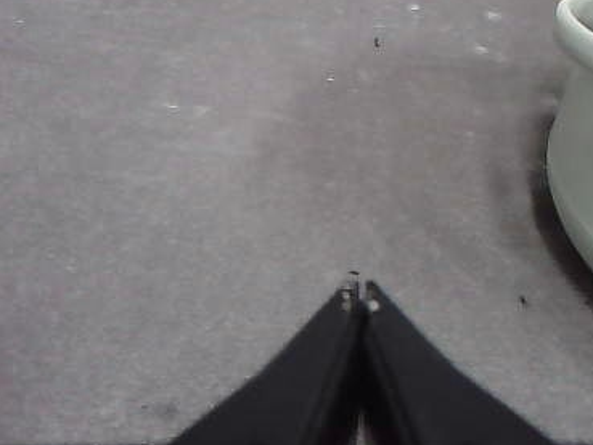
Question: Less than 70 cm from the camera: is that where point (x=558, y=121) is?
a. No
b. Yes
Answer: b. Yes

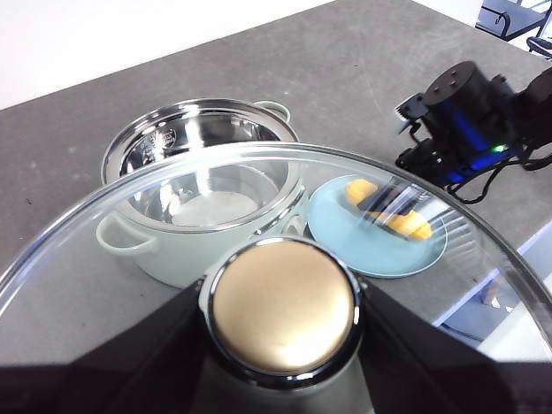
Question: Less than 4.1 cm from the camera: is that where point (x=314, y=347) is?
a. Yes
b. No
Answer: b. No

